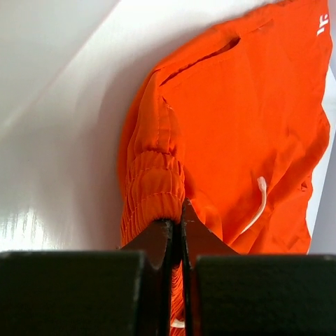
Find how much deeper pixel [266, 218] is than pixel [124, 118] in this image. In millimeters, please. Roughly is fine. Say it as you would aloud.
one hundred seventy-eight millimetres
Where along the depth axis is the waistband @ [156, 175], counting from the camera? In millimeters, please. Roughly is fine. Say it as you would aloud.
one hundred thirty-one millimetres
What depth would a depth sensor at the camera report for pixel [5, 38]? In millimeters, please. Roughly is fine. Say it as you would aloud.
one hundred nineteen millimetres
